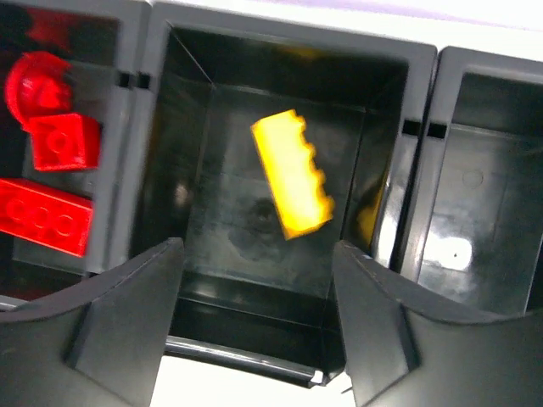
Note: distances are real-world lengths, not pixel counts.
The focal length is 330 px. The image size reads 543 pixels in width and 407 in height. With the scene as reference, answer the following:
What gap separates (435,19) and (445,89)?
10.8 cm

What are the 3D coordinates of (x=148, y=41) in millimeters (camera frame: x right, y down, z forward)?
(-50, -70, 137)

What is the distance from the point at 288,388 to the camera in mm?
222

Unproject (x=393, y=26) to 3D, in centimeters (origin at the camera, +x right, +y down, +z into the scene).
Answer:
(7.9, -11.4, 20.6)

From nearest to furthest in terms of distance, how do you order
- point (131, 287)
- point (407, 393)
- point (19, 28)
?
point (407, 393) → point (131, 287) → point (19, 28)

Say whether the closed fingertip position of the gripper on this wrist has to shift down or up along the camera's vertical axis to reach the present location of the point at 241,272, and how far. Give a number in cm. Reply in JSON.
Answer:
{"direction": "down", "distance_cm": 2.5}

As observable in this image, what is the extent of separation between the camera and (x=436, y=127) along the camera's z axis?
133mm

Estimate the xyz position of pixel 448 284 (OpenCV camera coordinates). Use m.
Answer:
(0.114, 0.048, 0.207)

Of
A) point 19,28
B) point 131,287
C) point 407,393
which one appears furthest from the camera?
point 19,28

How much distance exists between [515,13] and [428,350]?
0.230 m

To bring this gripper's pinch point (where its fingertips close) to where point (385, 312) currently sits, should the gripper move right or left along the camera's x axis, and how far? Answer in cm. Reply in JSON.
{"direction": "right", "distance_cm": 3.6}

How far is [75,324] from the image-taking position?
0.070m

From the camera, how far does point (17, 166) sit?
21.8 cm

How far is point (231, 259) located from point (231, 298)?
2.6cm

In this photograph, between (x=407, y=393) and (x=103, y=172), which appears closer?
(x=407, y=393)

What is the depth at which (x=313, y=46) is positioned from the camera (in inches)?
5.25

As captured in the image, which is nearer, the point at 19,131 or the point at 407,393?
the point at 407,393

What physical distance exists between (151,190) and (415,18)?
0.190 m

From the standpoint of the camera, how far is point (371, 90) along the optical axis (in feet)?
0.553

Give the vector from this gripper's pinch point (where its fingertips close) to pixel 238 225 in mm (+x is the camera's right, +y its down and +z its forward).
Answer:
(-13, -6, 67)

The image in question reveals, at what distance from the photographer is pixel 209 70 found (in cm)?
18.5

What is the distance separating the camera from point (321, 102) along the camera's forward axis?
0.205 metres

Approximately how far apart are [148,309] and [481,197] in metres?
0.199

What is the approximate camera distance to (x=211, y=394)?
0.228 m

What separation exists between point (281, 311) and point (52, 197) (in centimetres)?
16.2

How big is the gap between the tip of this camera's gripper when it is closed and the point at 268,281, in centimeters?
7.5

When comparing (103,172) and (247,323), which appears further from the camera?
(247,323)
